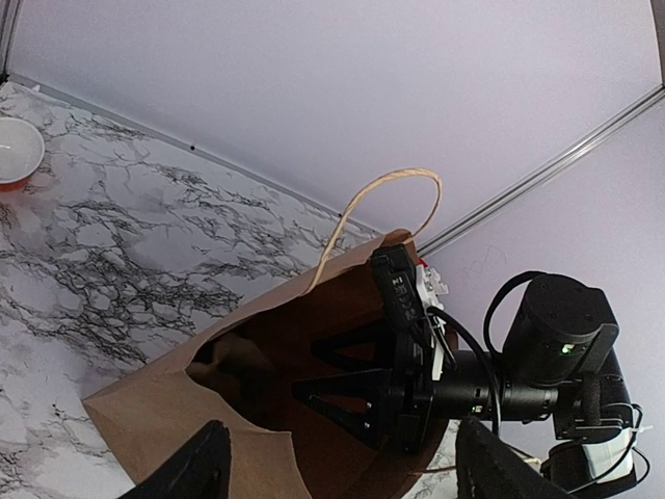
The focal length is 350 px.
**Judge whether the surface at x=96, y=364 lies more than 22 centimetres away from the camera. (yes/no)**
yes

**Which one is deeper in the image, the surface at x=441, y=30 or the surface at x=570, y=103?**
It's the surface at x=570, y=103.

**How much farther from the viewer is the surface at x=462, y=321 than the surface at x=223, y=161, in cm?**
About 28.4 centimetres.

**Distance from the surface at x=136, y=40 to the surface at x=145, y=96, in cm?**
It's about 11.4 centimetres.

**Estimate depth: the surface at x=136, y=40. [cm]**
43.3 centimetres, roughly.

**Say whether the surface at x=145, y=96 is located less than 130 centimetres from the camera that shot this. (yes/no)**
yes

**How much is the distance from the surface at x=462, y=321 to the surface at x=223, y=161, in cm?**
Estimated: 75.9 centimetres.

